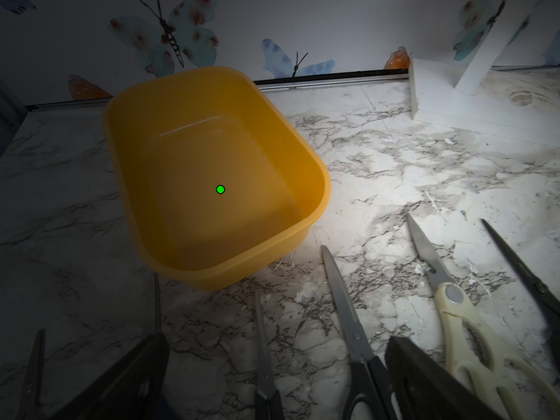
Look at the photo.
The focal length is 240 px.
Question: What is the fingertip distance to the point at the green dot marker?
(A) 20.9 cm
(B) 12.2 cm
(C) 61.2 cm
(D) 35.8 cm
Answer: (A) 20.9 cm

